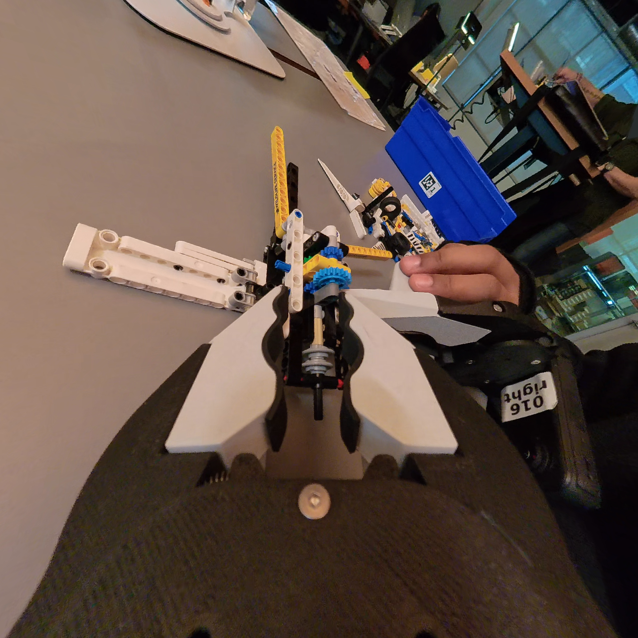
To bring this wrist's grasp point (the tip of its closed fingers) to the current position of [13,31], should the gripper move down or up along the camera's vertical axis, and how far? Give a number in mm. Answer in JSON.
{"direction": "up", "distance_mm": 159}

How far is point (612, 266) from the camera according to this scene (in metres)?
4.669

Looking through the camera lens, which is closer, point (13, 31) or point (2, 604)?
point (2, 604)

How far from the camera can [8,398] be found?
3.73 inches

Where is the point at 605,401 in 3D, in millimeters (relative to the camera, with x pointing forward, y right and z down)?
(263, 282, 81)

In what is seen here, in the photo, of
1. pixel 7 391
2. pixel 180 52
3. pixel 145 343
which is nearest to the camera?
pixel 7 391

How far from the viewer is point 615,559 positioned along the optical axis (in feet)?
0.604

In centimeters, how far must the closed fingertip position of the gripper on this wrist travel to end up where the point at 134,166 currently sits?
14.6

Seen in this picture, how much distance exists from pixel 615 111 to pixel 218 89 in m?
2.190

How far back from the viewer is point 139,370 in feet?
0.403

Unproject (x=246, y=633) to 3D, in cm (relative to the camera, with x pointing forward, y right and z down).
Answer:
(3.7, -1.0, 4.3)

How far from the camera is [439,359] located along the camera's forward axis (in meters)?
0.206

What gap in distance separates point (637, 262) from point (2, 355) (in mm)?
7087

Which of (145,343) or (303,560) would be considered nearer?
(303,560)

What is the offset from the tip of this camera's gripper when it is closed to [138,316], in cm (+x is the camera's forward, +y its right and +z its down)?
(-2.0, -8.9, 1.3)

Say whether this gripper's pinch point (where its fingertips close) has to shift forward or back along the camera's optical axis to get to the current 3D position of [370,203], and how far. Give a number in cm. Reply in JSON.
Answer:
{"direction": "forward", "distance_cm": 21.3}

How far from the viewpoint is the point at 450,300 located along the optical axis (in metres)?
0.163

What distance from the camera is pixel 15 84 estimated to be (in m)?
0.148

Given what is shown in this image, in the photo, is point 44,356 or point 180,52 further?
point 180,52

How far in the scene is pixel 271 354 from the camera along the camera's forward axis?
9.8cm

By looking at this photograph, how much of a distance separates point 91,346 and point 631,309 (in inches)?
257.37

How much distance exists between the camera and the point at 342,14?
209.9cm

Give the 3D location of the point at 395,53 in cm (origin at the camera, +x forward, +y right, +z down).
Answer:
(186.7, 53.4, -185.3)

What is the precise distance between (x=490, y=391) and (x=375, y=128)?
0.636 m

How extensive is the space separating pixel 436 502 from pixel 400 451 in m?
0.014

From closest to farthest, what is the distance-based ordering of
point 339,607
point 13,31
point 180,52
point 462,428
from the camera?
1. point 339,607
2. point 462,428
3. point 13,31
4. point 180,52

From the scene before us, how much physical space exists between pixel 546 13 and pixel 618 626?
747.4 cm
